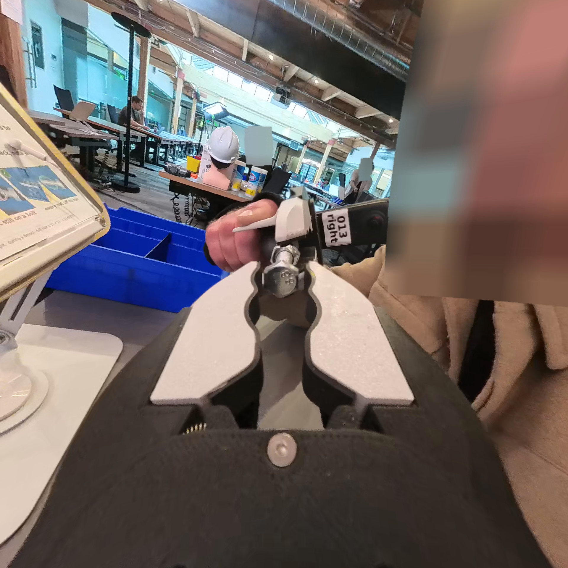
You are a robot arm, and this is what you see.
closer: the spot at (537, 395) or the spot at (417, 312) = spot at (537, 395)
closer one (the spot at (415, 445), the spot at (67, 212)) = spot at (415, 445)
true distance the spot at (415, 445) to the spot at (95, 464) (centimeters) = 6.9
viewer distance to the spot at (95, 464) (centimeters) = 5.0
